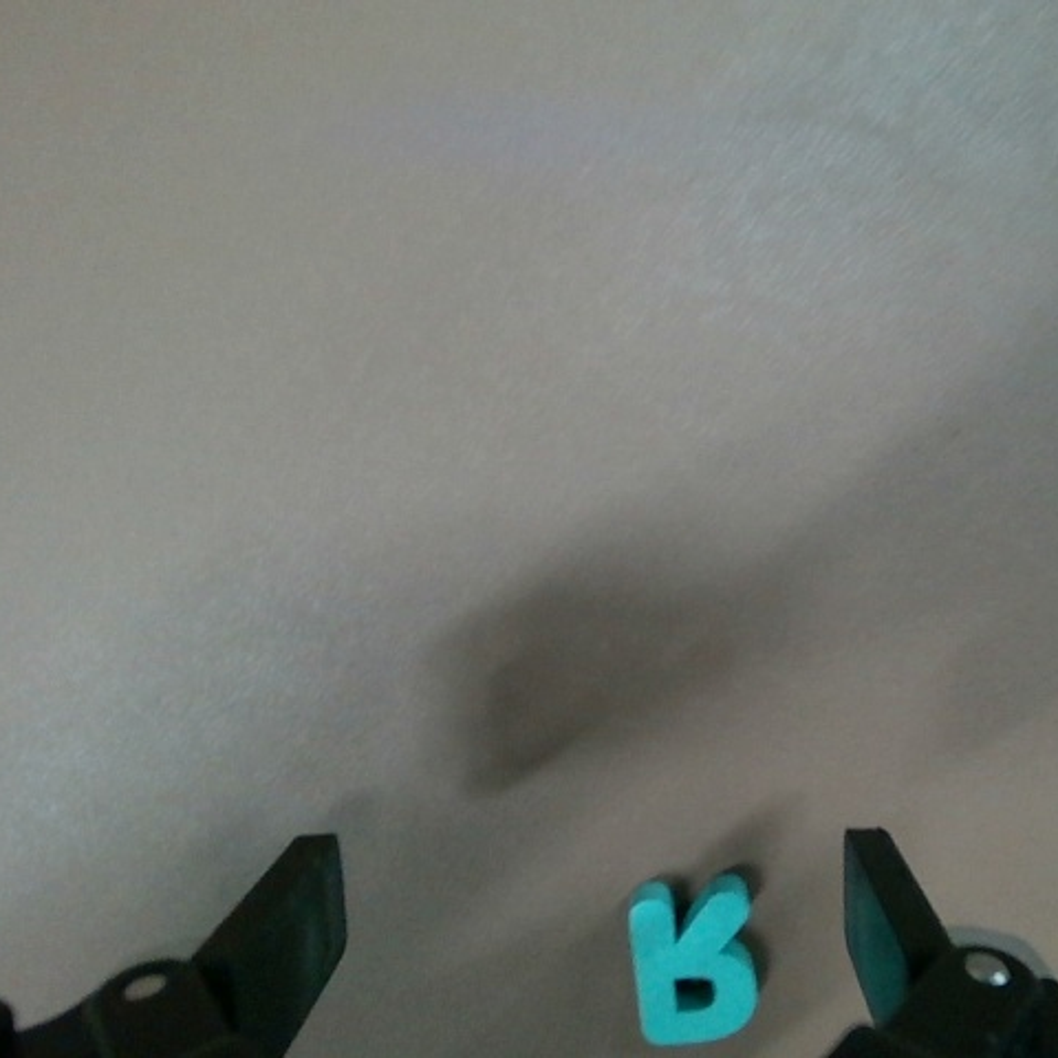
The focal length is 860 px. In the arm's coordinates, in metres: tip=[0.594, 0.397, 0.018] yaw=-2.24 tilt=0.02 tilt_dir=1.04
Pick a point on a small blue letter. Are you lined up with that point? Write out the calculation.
Small blue letter: at (697, 981)
Going straight down, the gripper lands at: (602, 794)
Error right in the image ≈ 0.020 m
Error up in the image ≈ -0.045 m
Image right, in the arm's axes = (cos(yaw), sin(yaw)) = (cos(-2.24), sin(-2.24)) = (-0.620, -0.784)
Image up, in the arm's axes = (-sin(yaw), cos(yaw)) = (0.784, -0.620)
Move = error right × image right + error up × image up = 0.020 × (-0.620, -0.784) + (-0.045) × (0.784, -0.620) = (-0.048, 0.012) m
New position = tip + move = (0.594, 0.397) + (-0.048, 0.012) = (0.546, 0.409) m
Distance to move = √((-0.048)² + 0.012²) = 0.049 m
Lined up (within 0.02 m)? 0.049 ≥ 0.02, so no
